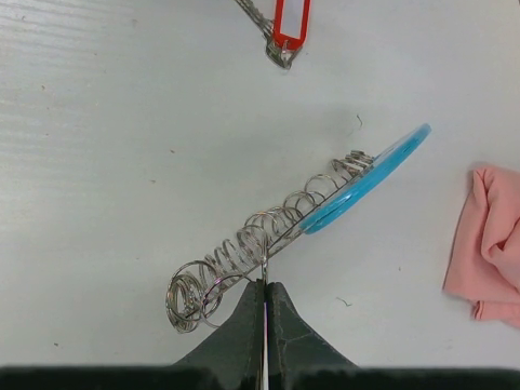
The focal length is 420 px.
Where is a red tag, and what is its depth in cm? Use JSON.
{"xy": [292, 8], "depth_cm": 25.8}
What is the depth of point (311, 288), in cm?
30.8
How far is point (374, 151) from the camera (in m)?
0.31
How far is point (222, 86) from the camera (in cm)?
25.0
